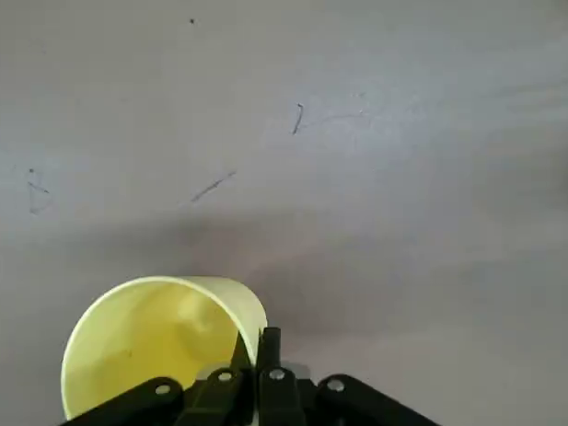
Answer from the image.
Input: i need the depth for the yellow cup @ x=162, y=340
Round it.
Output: Roughly 0.19 metres from the viewpoint.
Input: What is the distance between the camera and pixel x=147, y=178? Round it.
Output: Its depth is about 0.25 metres.
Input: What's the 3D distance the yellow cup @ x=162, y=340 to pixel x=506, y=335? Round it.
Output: My estimate is 0.24 metres.
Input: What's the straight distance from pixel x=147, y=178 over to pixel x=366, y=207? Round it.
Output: 0.16 metres or so.
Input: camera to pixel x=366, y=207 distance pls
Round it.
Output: About 0.25 metres from the camera.
